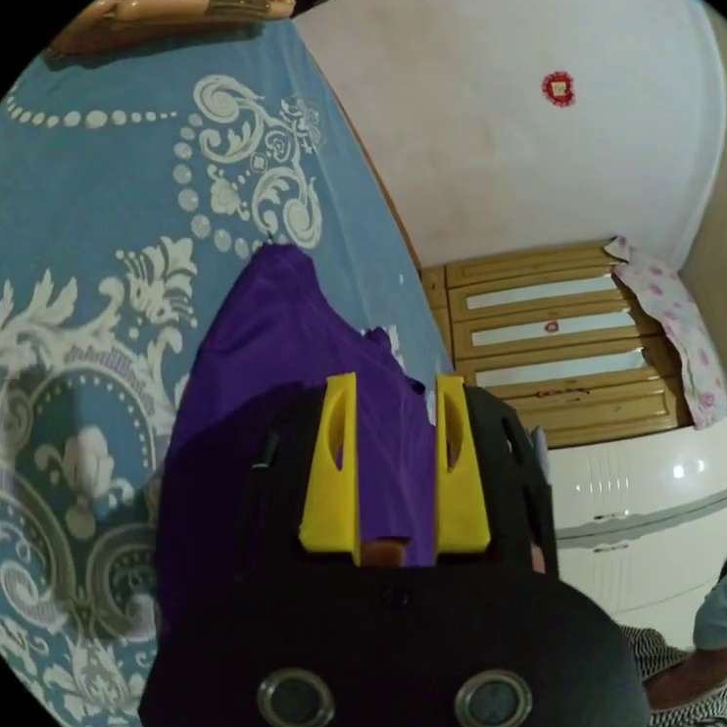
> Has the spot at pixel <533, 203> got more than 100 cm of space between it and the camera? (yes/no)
yes
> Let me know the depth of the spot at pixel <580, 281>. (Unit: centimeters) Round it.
236 cm.
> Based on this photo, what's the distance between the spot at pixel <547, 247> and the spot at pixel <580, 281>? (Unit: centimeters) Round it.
Somewhere around 66 cm.
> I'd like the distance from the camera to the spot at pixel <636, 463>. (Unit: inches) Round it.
The spot at pixel <636, 463> sits about 53 in away.
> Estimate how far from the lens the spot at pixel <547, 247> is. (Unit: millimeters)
Estimated at 2748 mm.
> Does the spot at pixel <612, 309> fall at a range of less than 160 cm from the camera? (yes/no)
no
